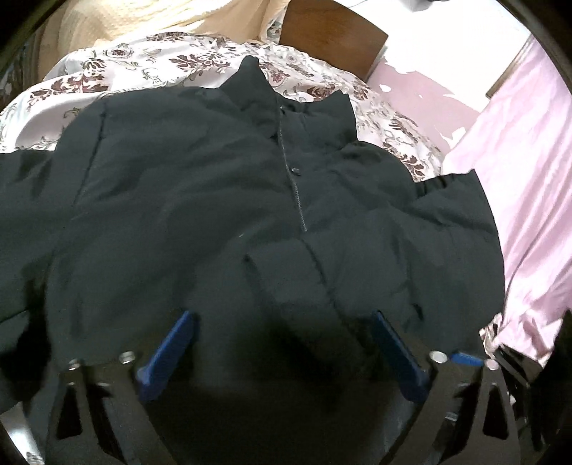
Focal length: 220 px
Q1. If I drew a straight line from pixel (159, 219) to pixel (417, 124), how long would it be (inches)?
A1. 52.3

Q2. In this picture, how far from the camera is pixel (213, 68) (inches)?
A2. 10.9

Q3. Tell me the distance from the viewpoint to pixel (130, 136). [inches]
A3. 5.1

